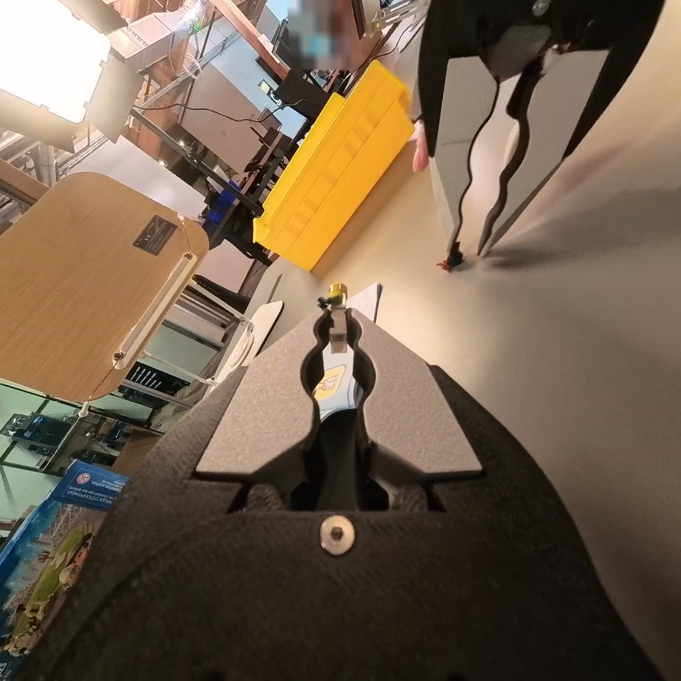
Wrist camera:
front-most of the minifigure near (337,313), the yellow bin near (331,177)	minifigure
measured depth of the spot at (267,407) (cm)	8.0
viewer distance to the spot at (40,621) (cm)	28.2
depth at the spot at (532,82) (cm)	13.7
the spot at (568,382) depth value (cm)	12.5
